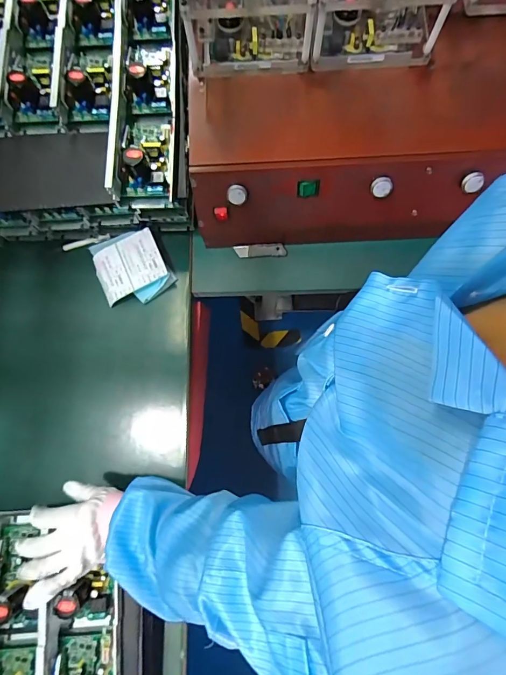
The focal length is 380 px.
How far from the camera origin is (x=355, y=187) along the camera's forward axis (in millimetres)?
538

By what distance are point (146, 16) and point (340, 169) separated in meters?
0.36

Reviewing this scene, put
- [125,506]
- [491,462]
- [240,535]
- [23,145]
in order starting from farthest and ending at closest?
[23,145]
[125,506]
[240,535]
[491,462]

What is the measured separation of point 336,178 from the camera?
1.724ft

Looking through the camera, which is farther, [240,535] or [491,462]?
[240,535]

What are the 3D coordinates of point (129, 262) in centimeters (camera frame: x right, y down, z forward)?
(-20.1, -12.2, 62.2)

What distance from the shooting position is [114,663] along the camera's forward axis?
0.46 m

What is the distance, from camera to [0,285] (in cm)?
65.0

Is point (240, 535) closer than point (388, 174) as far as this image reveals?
Yes

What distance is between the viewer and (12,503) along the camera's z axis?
1.857 feet

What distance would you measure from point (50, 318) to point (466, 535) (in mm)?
636

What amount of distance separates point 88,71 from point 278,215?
33.4 centimetres

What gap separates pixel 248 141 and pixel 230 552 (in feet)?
1.55

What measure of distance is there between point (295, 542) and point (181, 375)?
440 millimetres

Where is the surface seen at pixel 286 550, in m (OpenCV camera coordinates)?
(0.021, 0.134, 0.240)

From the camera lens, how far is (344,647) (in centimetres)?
17.7

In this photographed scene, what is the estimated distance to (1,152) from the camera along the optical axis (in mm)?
555

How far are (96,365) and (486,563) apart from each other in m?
0.59

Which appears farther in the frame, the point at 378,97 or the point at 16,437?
the point at 16,437

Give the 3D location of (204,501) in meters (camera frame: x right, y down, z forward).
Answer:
(-0.047, 0.158, 0.368)

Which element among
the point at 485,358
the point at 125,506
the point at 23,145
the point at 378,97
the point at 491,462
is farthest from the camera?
the point at 23,145

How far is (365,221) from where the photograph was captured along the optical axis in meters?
0.58

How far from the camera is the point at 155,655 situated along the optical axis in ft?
1.94
